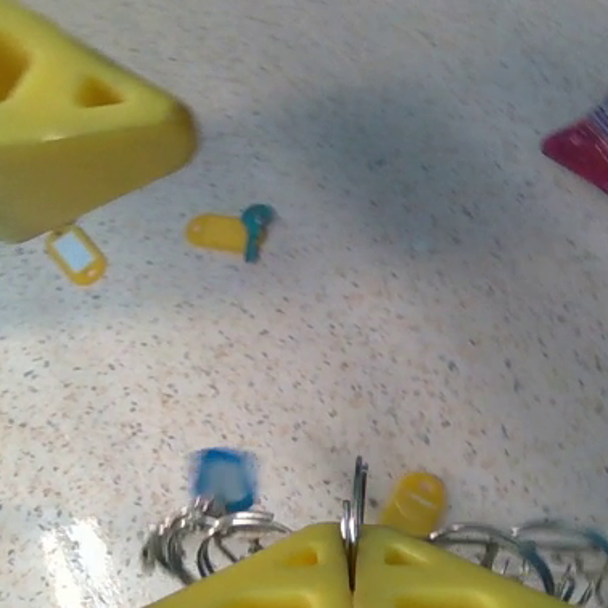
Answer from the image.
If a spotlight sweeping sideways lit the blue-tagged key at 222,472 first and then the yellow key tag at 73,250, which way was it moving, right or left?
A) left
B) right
A
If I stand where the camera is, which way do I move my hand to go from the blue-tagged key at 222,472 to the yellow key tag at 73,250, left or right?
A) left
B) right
A
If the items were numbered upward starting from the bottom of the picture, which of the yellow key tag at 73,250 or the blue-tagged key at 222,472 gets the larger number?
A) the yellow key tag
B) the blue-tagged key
A
